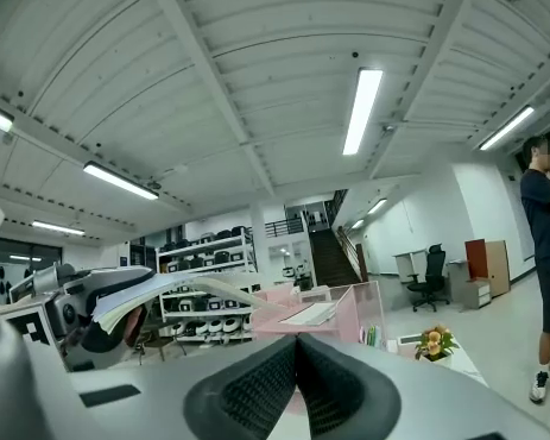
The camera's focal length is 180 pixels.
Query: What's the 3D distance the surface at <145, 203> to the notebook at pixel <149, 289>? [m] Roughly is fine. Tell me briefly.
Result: My estimate is 4.2 metres.
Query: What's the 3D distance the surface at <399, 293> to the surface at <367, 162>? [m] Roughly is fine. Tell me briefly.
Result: My estimate is 2.9 metres.
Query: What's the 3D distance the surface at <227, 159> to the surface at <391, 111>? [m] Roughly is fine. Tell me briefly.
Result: My estimate is 2.4 metres.
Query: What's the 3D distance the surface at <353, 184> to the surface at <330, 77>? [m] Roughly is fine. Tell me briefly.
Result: My estimate is 2.3 metres.
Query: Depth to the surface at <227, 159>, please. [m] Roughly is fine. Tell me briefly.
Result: 2.7 metres.
